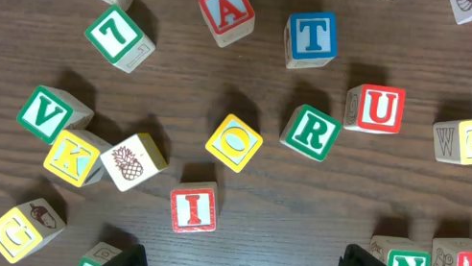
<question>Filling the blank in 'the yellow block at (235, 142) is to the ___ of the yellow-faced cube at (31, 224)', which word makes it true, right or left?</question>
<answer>Right</answer>
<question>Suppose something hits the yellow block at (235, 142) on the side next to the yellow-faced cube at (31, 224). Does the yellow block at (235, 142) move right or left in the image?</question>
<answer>Right</answer>
